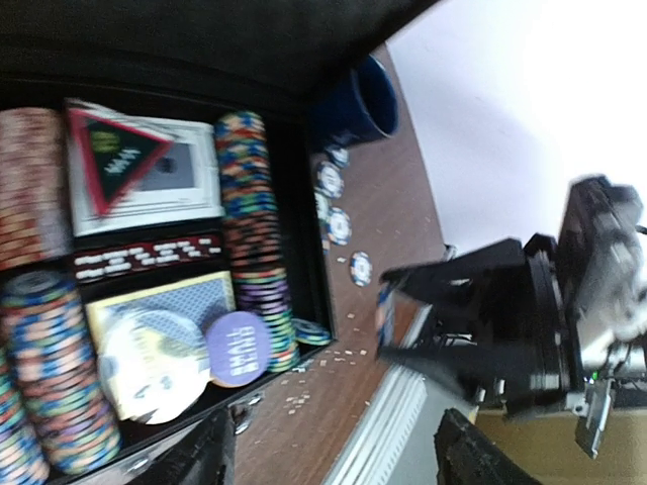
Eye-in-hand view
[request] If a plate must go to the right of both the purple disc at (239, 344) and the dark blue cup in the image, which one must it go beside, the dark blue cup or the purple disc?
[reply] The dark blue cup.
[request] If the items were numbered upward starting from the bottom of the picture, which of the dark blue cup or the purple disc gets the smaller number?
[reply] The purple disc.
[request] The arm nudges the purple disc directly toward the dark blue cup. In which image direction does the purple disc move, right or left?
[reply] Right.
[request] Sliding the case at (189, 60) straight sideways out of the frame, which way is the shorter trip, left or right?
[reply] Left.
[request] In top-left-origin pixel coordinates, is the y of the purple disc minus the y of the dark blue cup positive or negative?
[reply] Positive.
